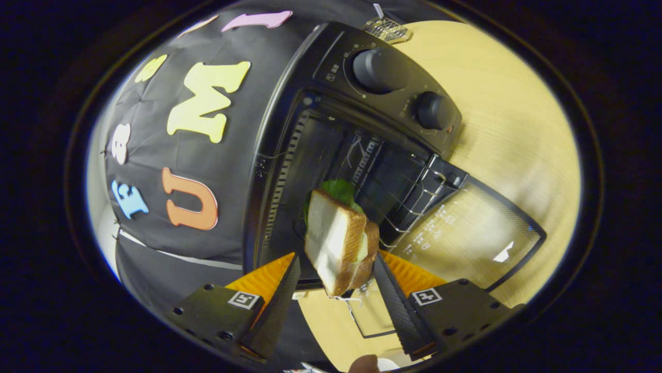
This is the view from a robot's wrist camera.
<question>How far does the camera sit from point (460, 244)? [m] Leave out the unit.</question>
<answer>0.115</answer>
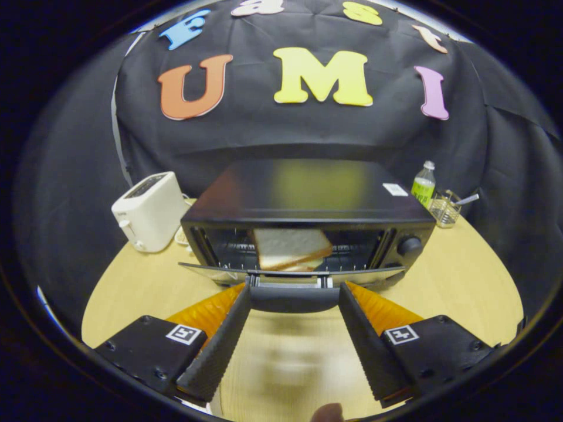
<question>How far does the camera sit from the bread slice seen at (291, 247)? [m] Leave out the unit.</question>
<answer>0.255</answer>
